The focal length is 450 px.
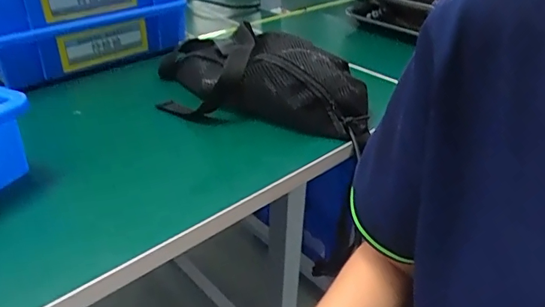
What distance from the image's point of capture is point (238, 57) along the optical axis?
1.703ft

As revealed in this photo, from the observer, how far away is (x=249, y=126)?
54.0 centimetres

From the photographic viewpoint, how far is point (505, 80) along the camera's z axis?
236 mm

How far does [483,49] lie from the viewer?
0.243m

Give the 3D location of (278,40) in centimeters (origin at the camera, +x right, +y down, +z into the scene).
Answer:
(0.7, -13.4, 53.7)

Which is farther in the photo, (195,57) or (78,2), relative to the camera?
(78,2)

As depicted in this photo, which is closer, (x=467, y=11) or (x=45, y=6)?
(x=467, y=11)

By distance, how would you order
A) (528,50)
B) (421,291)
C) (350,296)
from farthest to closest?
(350,296)
(421,291)
(528,50)

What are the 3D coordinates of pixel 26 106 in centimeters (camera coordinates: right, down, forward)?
(-22.5, -4.3, 41.5)

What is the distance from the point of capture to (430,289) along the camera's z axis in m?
0.312

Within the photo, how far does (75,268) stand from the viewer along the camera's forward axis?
62.3cm

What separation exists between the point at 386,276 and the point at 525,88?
7.85 inches

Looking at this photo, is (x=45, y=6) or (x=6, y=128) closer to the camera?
(x=6, y=128)

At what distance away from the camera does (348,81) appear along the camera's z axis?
1.734 ft

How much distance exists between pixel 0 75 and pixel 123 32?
0.177 meters

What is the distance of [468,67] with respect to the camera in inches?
9.78

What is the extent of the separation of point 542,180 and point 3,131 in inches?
16.24

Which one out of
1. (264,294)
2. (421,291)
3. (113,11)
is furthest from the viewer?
(264,294)

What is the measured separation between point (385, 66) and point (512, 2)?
568 mm

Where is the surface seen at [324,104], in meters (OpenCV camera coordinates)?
(0.057, -0.053, 0.495)

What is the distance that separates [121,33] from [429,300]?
56.7 cm

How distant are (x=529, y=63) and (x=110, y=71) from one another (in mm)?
579

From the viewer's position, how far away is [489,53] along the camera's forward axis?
9.49 inches
